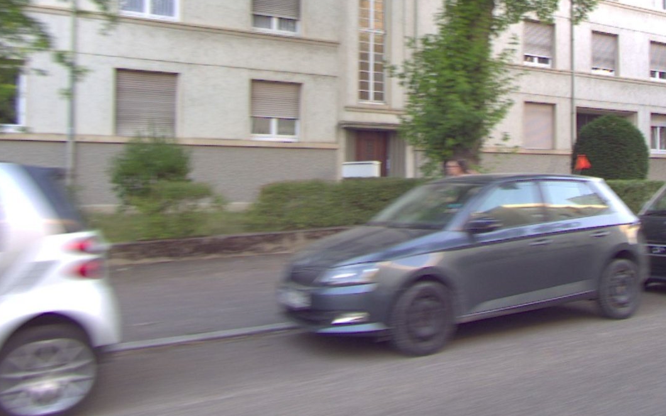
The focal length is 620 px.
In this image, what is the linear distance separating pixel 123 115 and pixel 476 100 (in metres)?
9.90

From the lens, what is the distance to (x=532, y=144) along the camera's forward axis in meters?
22.4

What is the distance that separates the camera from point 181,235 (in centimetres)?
997

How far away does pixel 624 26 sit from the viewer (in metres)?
24.4

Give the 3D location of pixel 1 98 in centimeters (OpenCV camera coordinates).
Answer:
(-454, -146, 889)

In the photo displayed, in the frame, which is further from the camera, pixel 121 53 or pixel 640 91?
pixel 640 91

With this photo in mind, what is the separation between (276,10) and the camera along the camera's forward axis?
718 inches

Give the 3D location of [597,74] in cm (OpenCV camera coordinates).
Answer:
(1067, -517, 2383)

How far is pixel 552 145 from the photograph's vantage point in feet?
75.0

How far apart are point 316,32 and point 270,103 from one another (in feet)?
8.26

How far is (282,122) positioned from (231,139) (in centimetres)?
198

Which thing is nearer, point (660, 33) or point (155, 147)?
point (155, 147)

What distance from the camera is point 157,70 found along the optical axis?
1689 centimetres

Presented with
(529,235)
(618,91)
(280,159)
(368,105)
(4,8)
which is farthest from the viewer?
(618,91)

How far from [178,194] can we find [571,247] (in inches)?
248

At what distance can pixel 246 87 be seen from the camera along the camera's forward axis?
17.9 metres

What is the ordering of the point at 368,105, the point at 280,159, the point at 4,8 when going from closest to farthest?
the point at 4,8 < the point at 280,159 < the point at 368,105

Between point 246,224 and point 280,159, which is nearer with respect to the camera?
point 246,224

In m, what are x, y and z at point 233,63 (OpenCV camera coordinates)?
(-2.78, -3.92, 17.56)

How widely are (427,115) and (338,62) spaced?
8758 mm

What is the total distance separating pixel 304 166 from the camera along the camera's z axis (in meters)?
18.6

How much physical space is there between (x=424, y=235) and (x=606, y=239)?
221cm

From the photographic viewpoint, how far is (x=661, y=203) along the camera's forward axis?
7898 millimetres
